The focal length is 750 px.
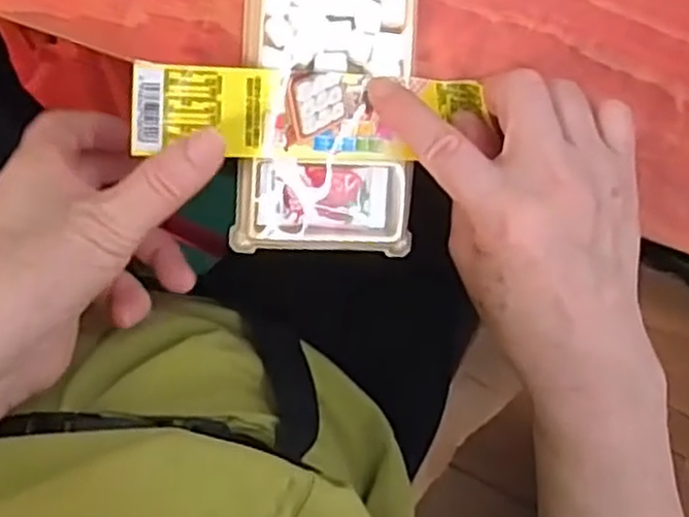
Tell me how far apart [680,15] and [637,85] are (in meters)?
0.041

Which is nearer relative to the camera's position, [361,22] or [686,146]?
[361,22]

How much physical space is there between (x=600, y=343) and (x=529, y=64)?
0.432 feet

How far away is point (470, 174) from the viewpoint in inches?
11.69

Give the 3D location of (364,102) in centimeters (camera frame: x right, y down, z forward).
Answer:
(0.9, -7.1, 32.4)

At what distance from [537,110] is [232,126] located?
12.7 cm

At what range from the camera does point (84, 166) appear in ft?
1.151

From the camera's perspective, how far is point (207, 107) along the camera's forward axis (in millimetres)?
310

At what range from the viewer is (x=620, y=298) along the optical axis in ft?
1.037

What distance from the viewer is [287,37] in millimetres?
317

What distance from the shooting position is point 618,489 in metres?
0.320

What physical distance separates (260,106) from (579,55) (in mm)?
156

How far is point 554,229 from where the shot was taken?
29.0cm

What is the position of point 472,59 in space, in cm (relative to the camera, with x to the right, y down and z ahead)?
(6.1, -9.5, 34.1)

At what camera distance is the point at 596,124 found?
1.024 feet

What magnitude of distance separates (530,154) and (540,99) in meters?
0.025

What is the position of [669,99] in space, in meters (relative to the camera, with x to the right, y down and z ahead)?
(0.160, -0.080, 0.356)

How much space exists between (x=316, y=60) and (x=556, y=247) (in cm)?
12.9

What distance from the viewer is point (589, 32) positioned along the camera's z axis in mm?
347
